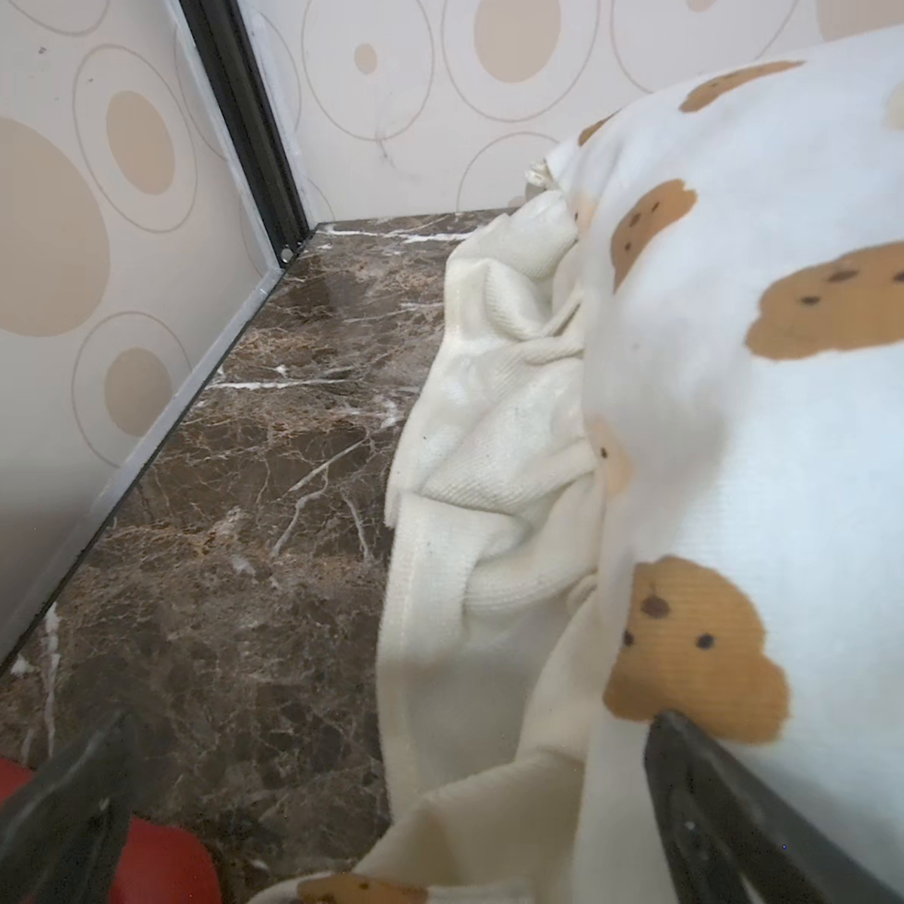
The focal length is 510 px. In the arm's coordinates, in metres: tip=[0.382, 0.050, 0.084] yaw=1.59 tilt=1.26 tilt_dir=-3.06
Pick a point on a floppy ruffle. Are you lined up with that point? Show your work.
Floppy ruffle: pixel (490, 438)
Where the gripper would land if lowered straight down: (446, 825)
Error right in the picture ≈ 0.031 m
Error up in the picture ≈ 0.112 m
Picture right, in the arm's axes = (cos(yaw), sin(yaw)) = (cos(1.59), sin(1.59)) = (-0.019, 1.000)
Picture up, in the arm's axes = (-sin(yaw), cos(yaw)) = (-1.000, -0.019)
Move = error right × picture right + error up × picture up = 0.031 × (-0.019, 1.000) + 0.112 × (-1.000, -0.019) = (-0.113, 0.029) m
New position = tip + move = (0.382, 0.050) + (-0.113, 0.029) = (0.269, 0.079) m
Distance to move = √((-0.113)² + 0.029²) = 0.117 m
Lined up (within 0.02 m)? 0.117 ≥ 0.02, so no
